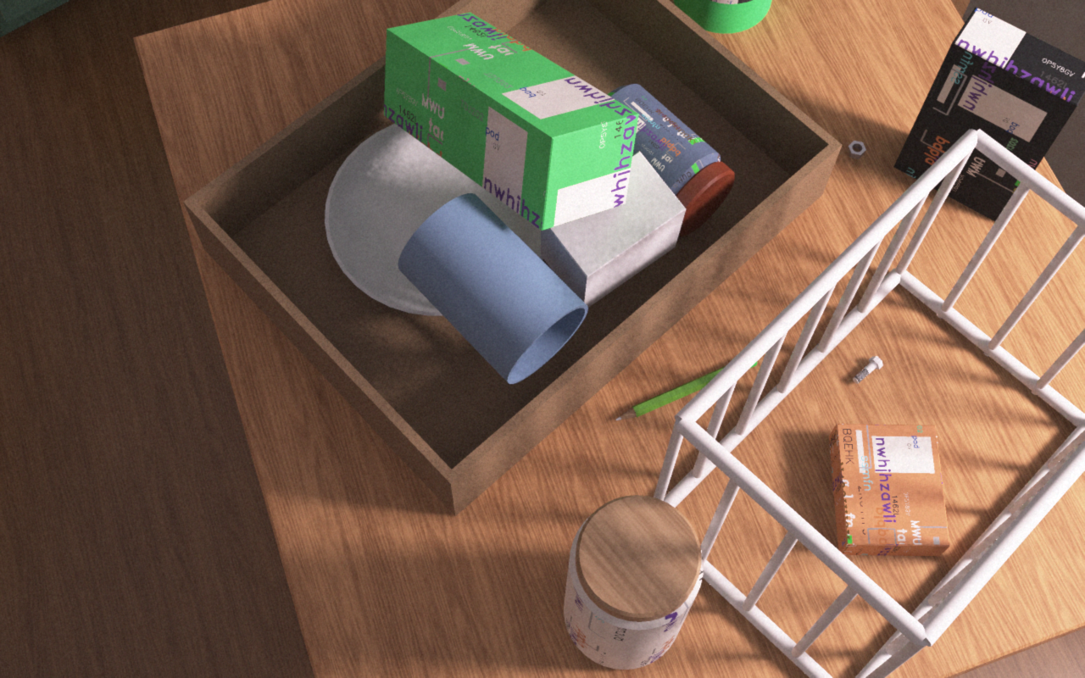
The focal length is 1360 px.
dist the nut at x=856, y=146 to the box at x=888, y=490 (cm) ... 30.8
the point at x=770, y=360/the nut at x=856, y=146 farther from lens ... nut at x=856, y=146
the point at x=424, y=333 distance from lens (cm) ... 104.7
